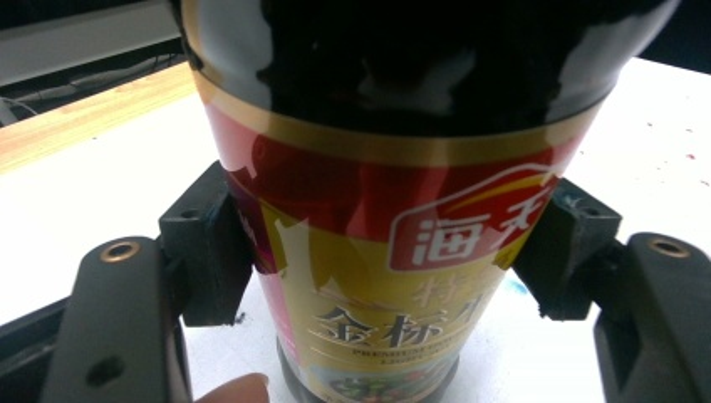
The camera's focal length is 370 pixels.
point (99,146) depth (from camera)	24.4 centimetres.
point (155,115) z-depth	27.2 centimetres.
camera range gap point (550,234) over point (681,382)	3.3 centimetres.
